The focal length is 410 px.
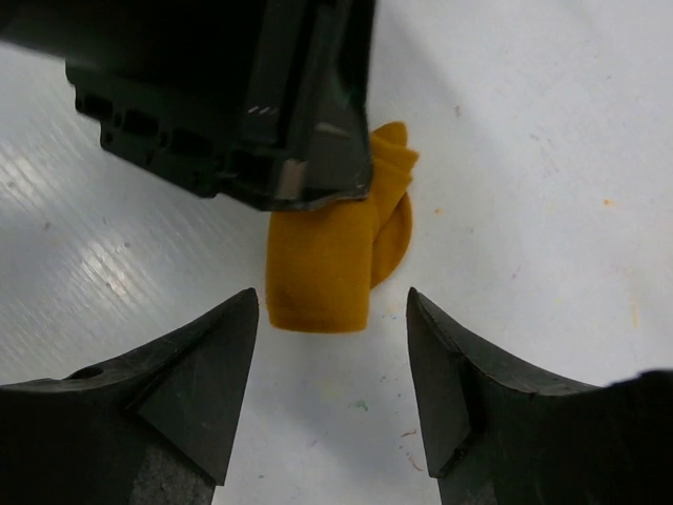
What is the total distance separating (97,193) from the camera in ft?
0.608

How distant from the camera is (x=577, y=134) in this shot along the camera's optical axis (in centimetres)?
23.9

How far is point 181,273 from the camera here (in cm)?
19.3

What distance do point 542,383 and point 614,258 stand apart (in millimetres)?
214

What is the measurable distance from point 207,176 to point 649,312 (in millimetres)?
273

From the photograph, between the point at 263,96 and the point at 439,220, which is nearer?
the point at 263,96

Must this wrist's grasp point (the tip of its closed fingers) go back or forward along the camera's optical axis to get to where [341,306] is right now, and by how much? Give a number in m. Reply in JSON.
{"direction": "forward", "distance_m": 0.027}

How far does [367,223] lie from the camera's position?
0.586 feet

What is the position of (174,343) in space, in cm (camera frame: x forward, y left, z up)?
(9.5, 3.9, -2.1)

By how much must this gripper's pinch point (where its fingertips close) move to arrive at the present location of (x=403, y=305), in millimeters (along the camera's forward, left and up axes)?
(67, -36, -10)

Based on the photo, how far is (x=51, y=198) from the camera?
181 mm

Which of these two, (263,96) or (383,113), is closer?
(263,96)

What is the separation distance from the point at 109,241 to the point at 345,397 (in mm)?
135

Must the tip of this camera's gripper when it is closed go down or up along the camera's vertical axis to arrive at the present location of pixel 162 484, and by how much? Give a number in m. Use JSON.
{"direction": "down", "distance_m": 0.025}

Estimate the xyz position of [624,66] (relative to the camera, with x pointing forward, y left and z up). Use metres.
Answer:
(0.246, -0.168, 0.110)

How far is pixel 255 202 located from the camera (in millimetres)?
104

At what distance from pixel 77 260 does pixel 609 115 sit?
0.973 ft

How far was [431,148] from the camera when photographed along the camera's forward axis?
22.0 centimetres

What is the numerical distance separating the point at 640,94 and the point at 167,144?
27.8 cm

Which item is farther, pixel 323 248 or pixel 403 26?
pixel 403 26

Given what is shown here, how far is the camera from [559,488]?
0.052 metres

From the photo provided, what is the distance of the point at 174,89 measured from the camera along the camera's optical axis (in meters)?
0.092

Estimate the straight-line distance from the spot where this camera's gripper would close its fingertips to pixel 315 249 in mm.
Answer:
30

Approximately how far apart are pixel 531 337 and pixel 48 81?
0.272 m

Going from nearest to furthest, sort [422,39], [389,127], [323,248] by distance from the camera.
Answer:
[323,248] → [389,127] → [422,39]

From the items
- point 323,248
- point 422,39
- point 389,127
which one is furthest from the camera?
point 422,39

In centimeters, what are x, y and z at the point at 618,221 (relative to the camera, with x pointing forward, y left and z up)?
(24.5, -16.4, 1.7)
